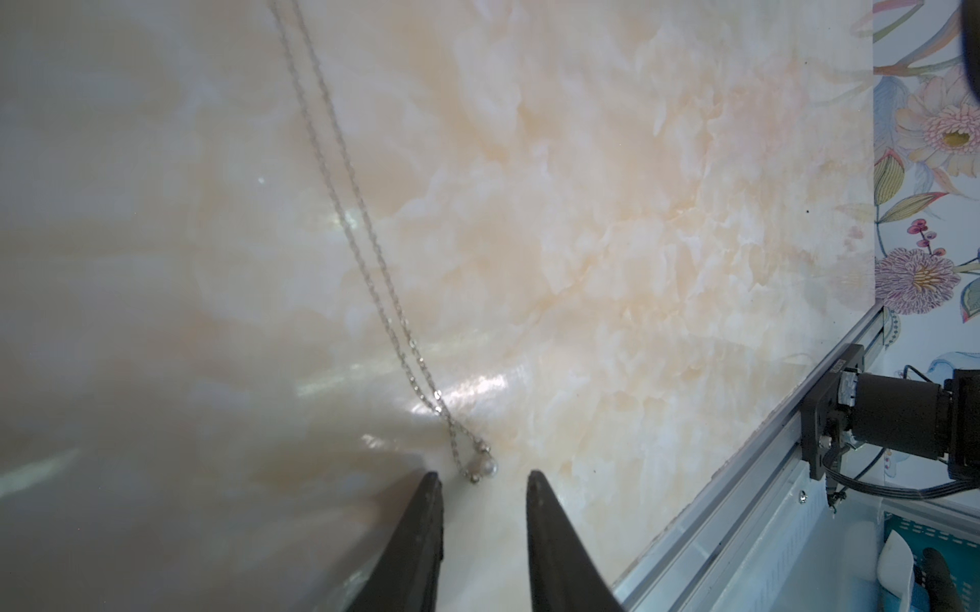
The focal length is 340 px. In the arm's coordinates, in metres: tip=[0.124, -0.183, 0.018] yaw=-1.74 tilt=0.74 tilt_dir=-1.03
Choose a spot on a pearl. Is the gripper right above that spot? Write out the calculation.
Pearl: pixel (485, 467)
Where the gripper would land: (465, 475)
Error right in the picture ~ 0.007 m
Error up in the picture ~ 0.000 m
Picture right, in the arm's axes = (cos(yaw), sin(yaw)) = (cos(-1.74), sin(-1.74)) = (-0.168, -0.986)
Picture up, in the arm's axes = (-sin(yaw), cos(yaw)) = (0.986, -0.168)
Move = error right * picture right + error up * picture up = 0.007 * (-0.168, -0.986) + 0.000 * (0.986, -0.168) = (-0.001, -0.007) m
New position = tip + move = (0.124, -0.183) + (-0.001, -0.007) = (0.123, -0.190) m
Length of the move = sqrt((-0.001)**2 + (-0.007)**2) = 0.007 m
Lined up (within 0.02 m)? 0.007 < 0.02, so yes
